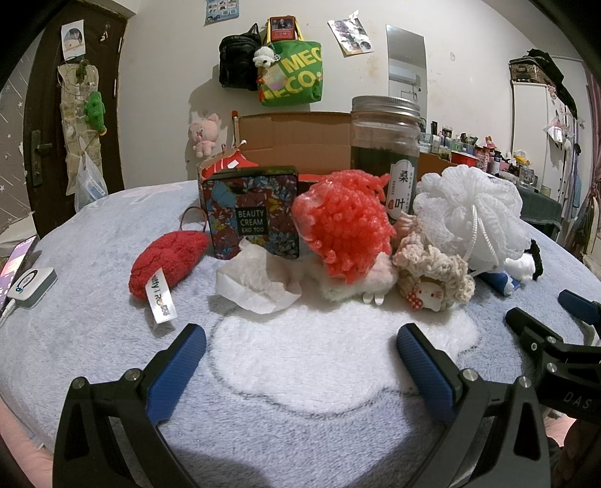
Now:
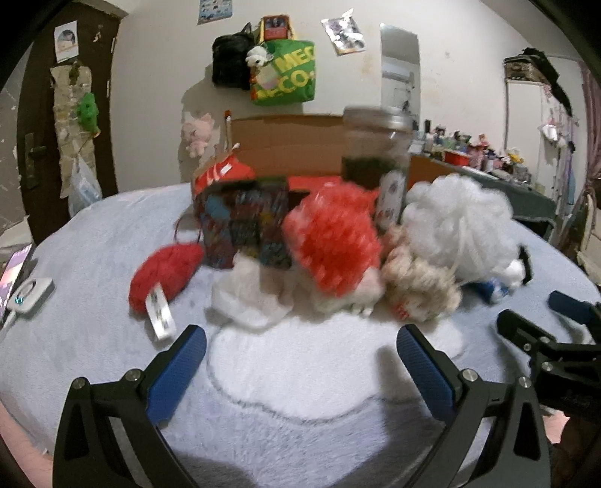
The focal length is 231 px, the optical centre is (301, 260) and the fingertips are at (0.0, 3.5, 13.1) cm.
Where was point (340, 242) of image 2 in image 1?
[350, 224]
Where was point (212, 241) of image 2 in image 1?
[218, 229]
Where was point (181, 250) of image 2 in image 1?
[185, 237]
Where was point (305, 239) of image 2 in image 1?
[314, 223]
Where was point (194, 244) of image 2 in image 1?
[198, 233]
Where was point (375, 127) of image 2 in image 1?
[384, 114]
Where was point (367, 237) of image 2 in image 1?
[379, 220]
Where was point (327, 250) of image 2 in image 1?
[337, 234]
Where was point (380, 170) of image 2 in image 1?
[390, 160]
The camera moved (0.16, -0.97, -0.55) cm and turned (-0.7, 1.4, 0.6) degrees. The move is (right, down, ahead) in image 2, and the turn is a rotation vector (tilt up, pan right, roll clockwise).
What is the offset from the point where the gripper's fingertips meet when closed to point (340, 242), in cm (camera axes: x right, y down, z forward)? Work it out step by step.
Same point in image 1: (350, 224)
Lens distortion: small
Corrected for the turn = (350, 224) rotated by (0.7, -1.4, -0.6) degrees = (344, 221)
Parallax in y = 221 - 242 = -21 px
Pixels from centre = 221 - 260 = -39 px
Depth = (focal length * move down - pixels from centre * move ahead) / parallax = (231 * (-0.97) - (-39) * (-0.55)) / (-21) = (-224.07 - 21.45) / (-21) = -245.52 / (-21) = 11.7 cm
Right of the camera = (x - centre x) * depth / focal length = (340 - 301) * 11.7 / 231 = 2.0 cm
Down from the camera = (y - centre y) * depth / focal length = (242 - 260) * 11.7 / 231 = -0.9 cm
From the fingertips = (right, down, depth) - fingertips = (2.0, -0.9, 11.7) - (0.0, 3.5, 13.1) = (2.0, -4.4, -1.4) cm
Between the fingers? no
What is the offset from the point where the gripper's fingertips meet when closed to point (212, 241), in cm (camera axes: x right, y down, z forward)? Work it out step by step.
Same point in image 1: (218, 229)
Lens distortion: too large to triangulate
Depth by eye ≈ 16.8 cm
Right of the camera ≈ -6.8 cm
Down from the camera ≈ -1.4 cm
From the fingertips = (right, down, depth) - fingertips = (-6.8, -1.4, 16.8) - (0.0, 3.5, 13.1) = (-6.8, -4.9, 3.7) cm
Between the fingers? no
